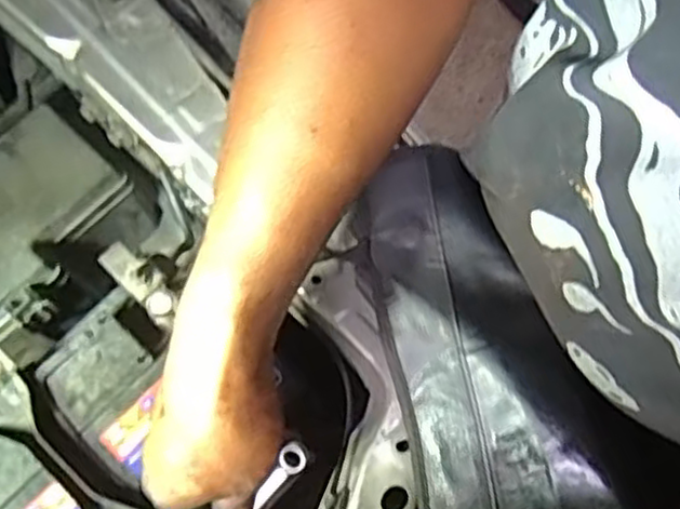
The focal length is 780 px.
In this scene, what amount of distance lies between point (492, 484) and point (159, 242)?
397 millimetres

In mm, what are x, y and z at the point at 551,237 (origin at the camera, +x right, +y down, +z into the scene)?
(101, -8, 367)

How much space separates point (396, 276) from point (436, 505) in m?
0.137

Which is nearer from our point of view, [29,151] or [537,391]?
[537,391]

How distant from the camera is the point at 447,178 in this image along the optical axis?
0.462m

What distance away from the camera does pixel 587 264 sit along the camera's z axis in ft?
1.151

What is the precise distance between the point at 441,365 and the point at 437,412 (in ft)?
0.092

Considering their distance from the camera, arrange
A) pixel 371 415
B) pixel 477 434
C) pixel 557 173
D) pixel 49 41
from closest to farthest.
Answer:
pixel 557 173, pixel 477 434, pixel 371 415, pixel 49 41

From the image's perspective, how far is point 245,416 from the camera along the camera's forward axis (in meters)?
0.398

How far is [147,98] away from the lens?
0.546 meters

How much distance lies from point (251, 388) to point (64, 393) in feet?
0.622

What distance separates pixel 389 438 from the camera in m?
0.473

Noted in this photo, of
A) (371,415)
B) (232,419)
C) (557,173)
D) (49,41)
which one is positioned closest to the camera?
(557,173)

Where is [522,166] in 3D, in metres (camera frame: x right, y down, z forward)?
(0.091, -0.043, 0.386)

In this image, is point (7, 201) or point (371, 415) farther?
point (7, 201)

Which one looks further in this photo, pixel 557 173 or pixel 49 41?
pixel 49 41

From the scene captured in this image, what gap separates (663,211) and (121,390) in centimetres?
36.7

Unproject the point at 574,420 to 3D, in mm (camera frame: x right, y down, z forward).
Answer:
(130, 93, 422)

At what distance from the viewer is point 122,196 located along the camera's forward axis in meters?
0.618

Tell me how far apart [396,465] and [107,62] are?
332 mm

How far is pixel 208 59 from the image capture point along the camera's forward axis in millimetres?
507

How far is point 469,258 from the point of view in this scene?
1.491ft

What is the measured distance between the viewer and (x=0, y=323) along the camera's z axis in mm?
574
